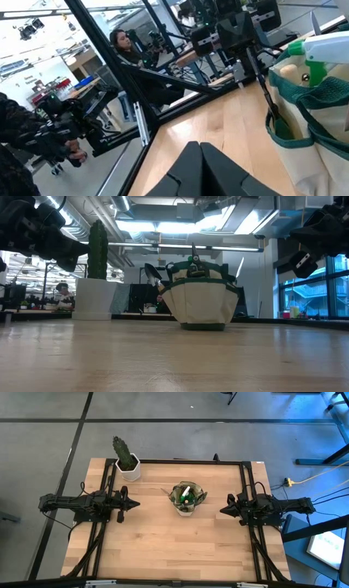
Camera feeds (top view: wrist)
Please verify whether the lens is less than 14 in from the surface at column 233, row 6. nope
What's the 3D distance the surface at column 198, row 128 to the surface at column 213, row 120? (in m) 0.045 m
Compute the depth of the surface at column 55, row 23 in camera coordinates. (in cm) 482.7 cm
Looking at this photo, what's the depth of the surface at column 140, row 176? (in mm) 587 mm
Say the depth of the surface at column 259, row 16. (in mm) 537 mm
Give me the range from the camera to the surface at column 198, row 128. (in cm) 64.5 cm
